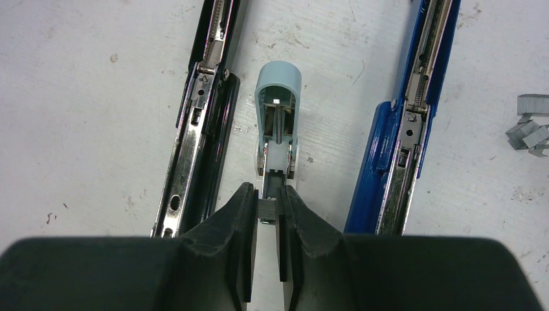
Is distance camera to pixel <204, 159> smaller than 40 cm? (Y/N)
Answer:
Y.
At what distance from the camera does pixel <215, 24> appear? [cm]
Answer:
18.1 cm.
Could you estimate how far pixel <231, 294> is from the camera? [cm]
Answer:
6.3 cm.
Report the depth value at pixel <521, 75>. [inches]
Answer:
7.3 in.
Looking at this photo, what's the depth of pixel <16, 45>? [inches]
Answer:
8.7 in.
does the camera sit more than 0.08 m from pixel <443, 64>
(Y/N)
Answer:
Y.
